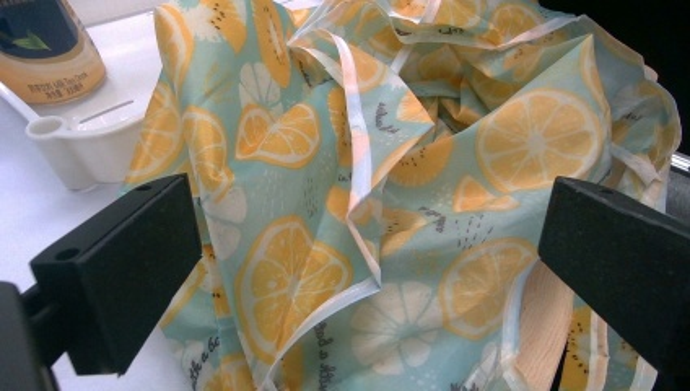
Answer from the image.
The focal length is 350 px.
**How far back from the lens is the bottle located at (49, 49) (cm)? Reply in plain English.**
It's roughly 20.9 cm from the lens.

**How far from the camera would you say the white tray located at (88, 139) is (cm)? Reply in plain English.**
I'd say 16.6 cm.

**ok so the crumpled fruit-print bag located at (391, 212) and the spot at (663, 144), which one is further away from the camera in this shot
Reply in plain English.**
I'd go with the spot at (663, 144).

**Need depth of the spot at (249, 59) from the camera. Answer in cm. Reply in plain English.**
The depth is 15.3 cm.

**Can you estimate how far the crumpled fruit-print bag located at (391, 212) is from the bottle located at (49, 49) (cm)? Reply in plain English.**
It's about 22.4 cm.

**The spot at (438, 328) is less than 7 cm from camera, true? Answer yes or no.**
no

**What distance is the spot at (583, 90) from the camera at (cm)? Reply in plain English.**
Estimated at 15.2 cm.

